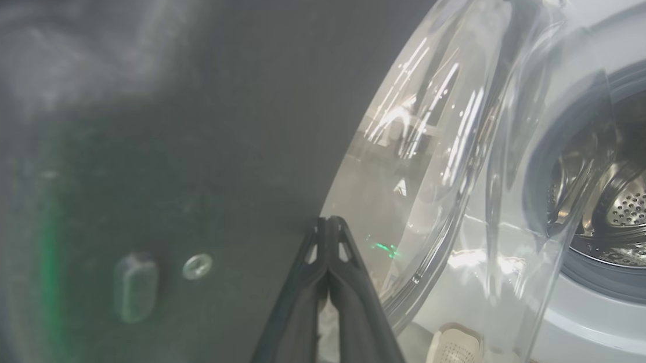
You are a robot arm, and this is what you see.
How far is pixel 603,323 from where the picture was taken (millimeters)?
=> Roughly 386 millimeters
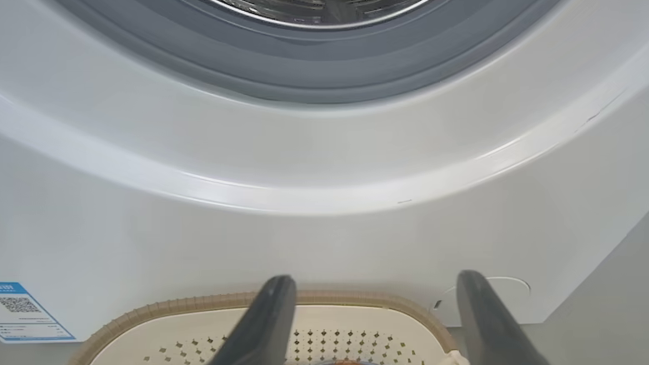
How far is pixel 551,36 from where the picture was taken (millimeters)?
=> Roughly 223 millimeters
